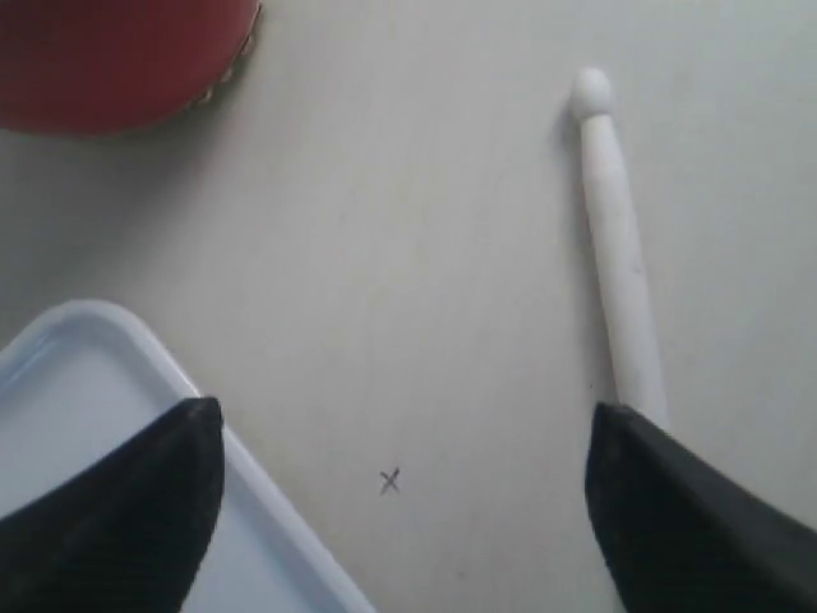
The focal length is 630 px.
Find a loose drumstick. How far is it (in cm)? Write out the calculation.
Location: (622, 268)
Endpoints: (594, 254), (641, 246)
Size in pixels = sqrt((641 - 594)**2 + (254 - 246)**2) = 48 px
Actual size ~ 1.6 cm
Depth = focal length * actual size / size in pixels = 630 * 1.6 / 48 = 21.0 cm
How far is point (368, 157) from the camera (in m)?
0.234
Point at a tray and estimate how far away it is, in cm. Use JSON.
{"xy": [77, 370], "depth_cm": 24.1}
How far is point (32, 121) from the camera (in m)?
0.206
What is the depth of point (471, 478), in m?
0.213
